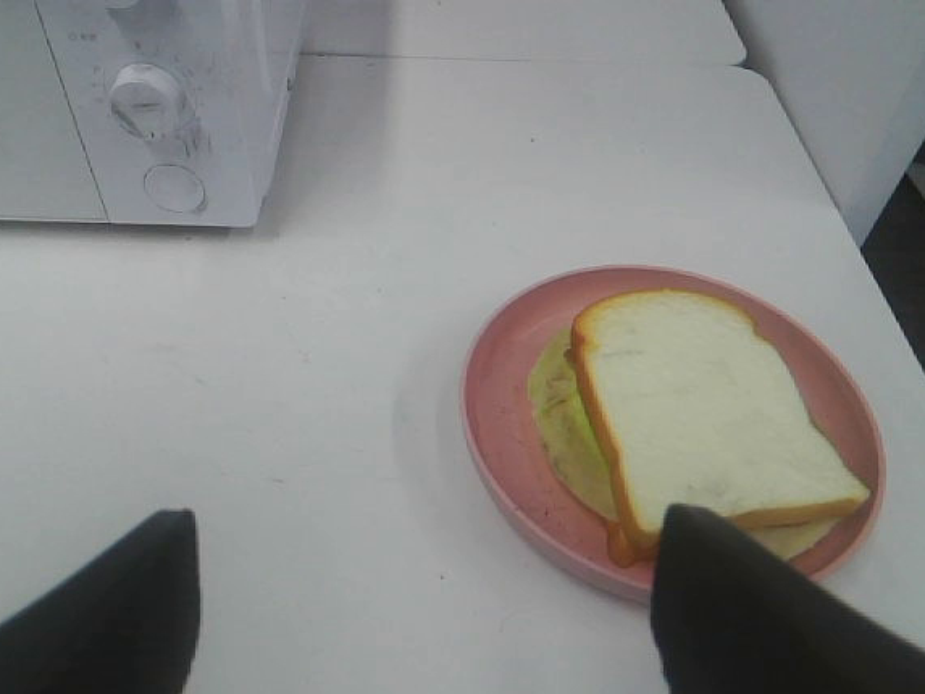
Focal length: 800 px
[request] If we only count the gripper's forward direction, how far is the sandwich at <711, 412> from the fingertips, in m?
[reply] 0.243 meters
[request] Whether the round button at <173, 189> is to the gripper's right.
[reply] no
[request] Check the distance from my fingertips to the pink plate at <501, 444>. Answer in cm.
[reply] 29.8 centimeters
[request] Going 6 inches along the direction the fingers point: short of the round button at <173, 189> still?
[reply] yes
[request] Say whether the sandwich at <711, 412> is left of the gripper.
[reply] no
